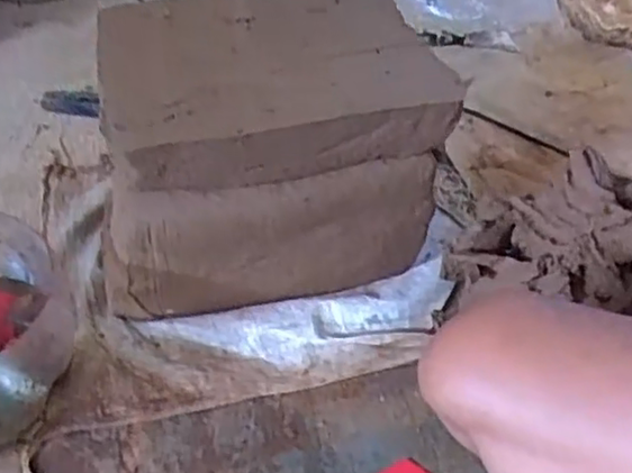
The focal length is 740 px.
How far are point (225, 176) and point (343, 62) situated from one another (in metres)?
0.16

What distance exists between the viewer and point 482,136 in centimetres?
106.9

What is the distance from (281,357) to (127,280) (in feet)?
0.56

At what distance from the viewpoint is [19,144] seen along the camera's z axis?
101.6 cm

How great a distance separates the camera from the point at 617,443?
40.0 centimetres

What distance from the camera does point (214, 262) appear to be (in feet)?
2.37

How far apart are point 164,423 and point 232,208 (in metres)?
0.21

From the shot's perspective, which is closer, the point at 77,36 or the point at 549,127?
the point at 549,127

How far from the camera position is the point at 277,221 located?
2.308 ft

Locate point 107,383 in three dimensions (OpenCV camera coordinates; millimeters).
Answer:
(-197, 139, 700)

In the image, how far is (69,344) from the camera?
2.183 ft

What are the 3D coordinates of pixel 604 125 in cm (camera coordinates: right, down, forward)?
(42.3, -16.3, 109.2)

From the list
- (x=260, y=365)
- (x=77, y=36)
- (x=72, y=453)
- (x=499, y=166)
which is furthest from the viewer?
(x=77, y=36)

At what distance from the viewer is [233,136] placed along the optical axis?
62.8 centimetres

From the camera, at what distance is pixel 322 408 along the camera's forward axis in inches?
28.06

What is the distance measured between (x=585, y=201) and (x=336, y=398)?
29.7cm

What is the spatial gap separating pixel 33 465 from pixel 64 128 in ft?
1.84

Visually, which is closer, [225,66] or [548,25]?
[225,66]

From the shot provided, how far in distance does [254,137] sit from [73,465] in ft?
1.09

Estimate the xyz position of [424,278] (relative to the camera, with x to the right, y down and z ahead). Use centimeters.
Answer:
(11.8, 4.5, 80.8)

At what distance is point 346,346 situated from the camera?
756mm

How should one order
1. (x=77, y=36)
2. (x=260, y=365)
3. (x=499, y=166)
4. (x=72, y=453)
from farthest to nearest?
(x=77, y=36) → (x=499, y=166) → (x=260, y=365) → (x=72, y=453)

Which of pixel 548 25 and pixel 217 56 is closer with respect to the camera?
pixel 217 56
